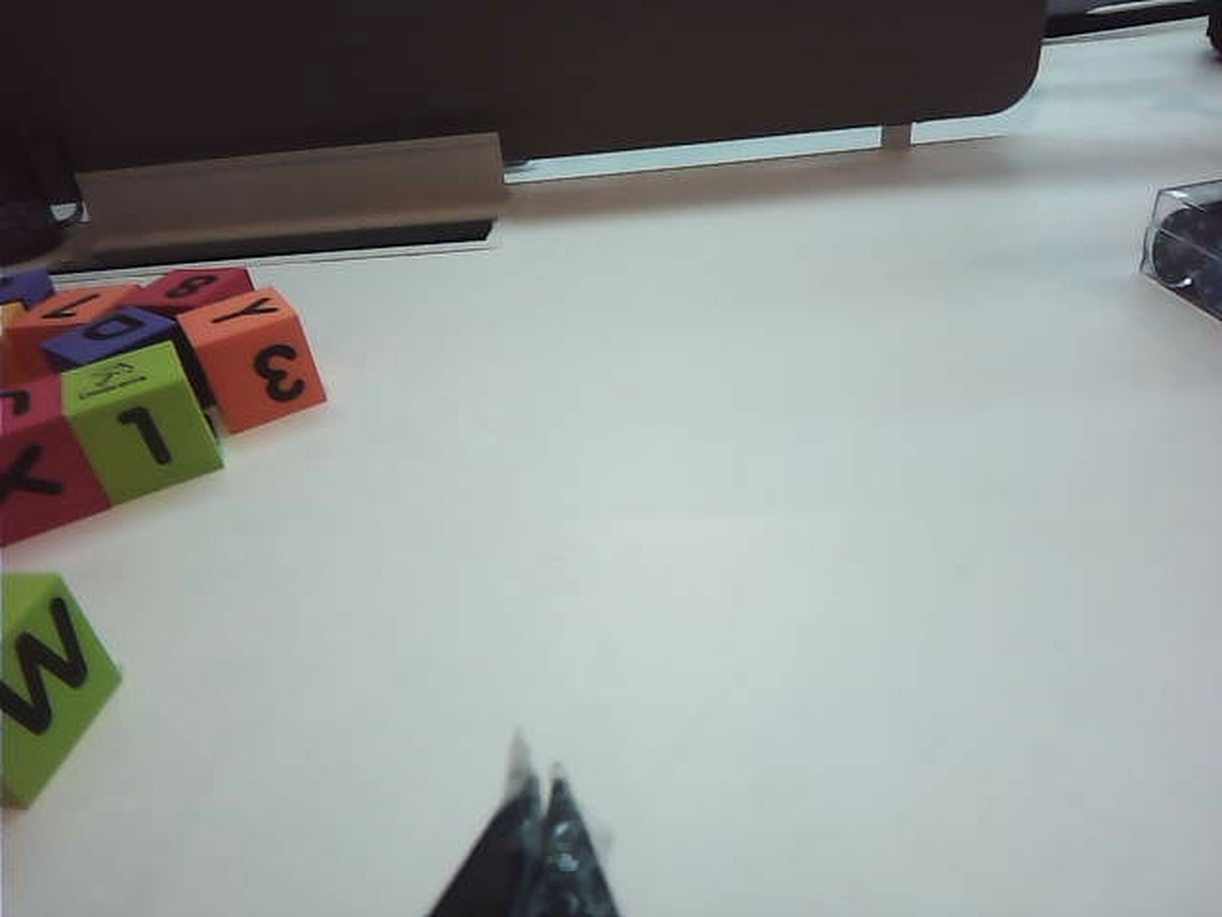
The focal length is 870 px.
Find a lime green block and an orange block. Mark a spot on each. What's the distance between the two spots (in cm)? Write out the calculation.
Lime green block: pixel (58, 673), depth ≈ 27.3 cm
Orange block: pixel (249, 339), depth ≈ 42.4 cm
Gap in the image plane ≈ 12.5 cm
Depth gap = 42.4 - 27.3 = 15.1 cm
Distance = √(gap in the image plane² + depth gap²) = √(12.5² + 15.1²) = 19.6 cm
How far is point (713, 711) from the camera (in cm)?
26.3
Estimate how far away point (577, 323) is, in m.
0.50
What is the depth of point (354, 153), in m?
0.70
